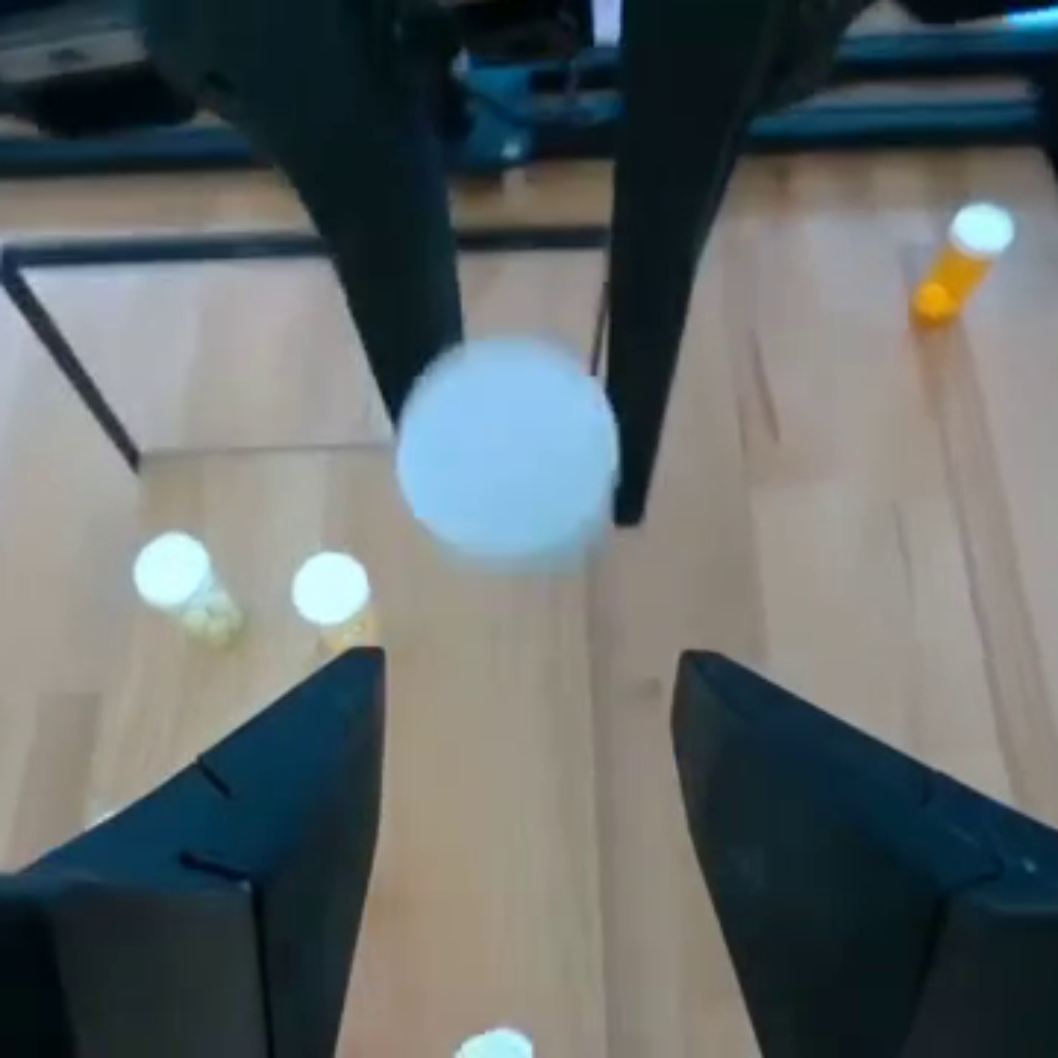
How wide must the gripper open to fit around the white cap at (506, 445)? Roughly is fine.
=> 3 cm
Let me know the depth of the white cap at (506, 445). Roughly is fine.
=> 12 cm
